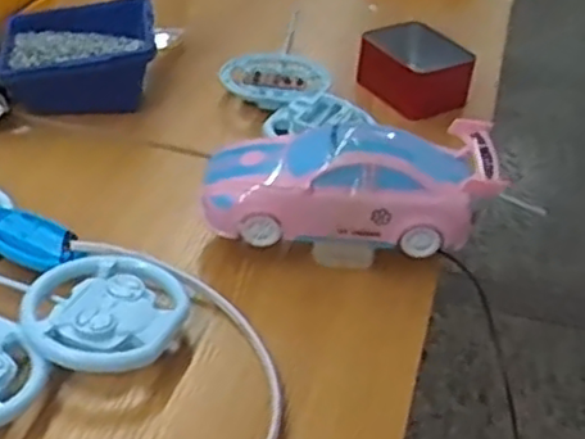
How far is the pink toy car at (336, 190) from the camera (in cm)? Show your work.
Endpoints: (201, 198), (506, 186)
Real size ~ 22.1 cm
Size in pixels = sqrt((506 - 201)**2 + (198 - 186)**2) = 305 px
Focal length ~ 810 px
Depth = focal length * real size / size in pixels = 810 * 22.1 / 305 = 58.7 cm
